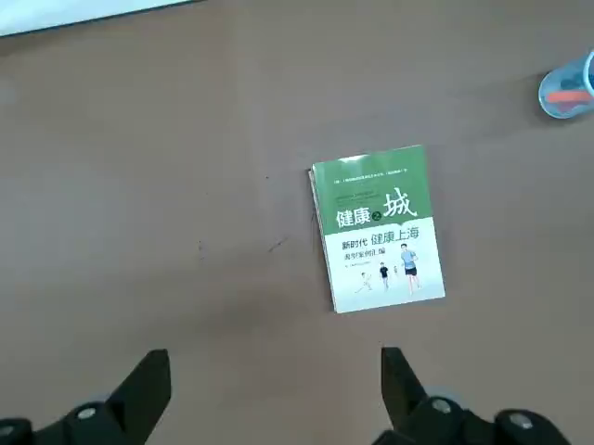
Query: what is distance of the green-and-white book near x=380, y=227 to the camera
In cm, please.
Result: ~56.1 cm
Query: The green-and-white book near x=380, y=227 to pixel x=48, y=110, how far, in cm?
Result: ~57.8 cm
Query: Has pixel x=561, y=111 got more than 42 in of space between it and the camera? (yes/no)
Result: no
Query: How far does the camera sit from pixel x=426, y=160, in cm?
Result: ~59.8 cm
